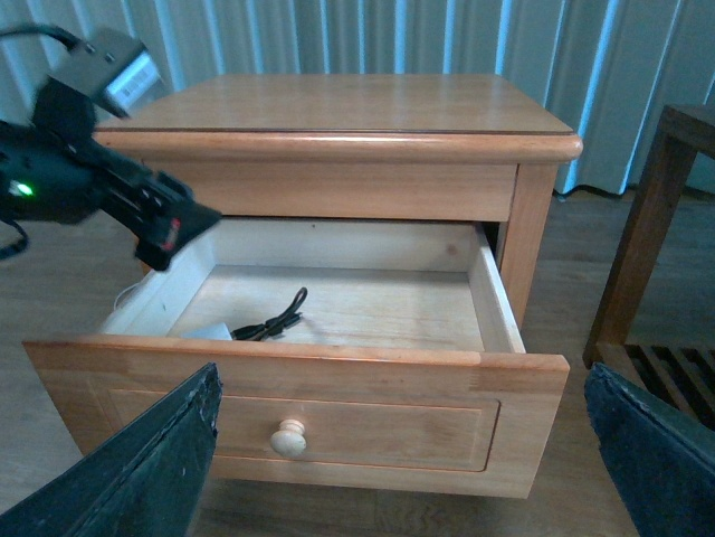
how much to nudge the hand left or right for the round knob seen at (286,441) 5.9 cm left.
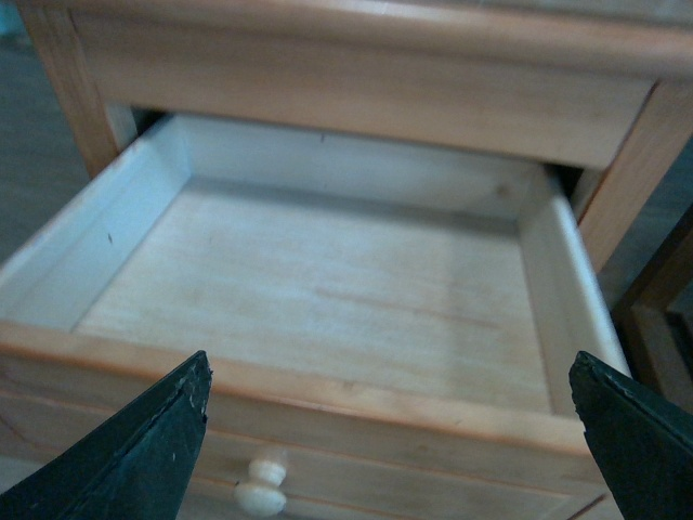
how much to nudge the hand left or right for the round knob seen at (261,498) 4.8 cm left.
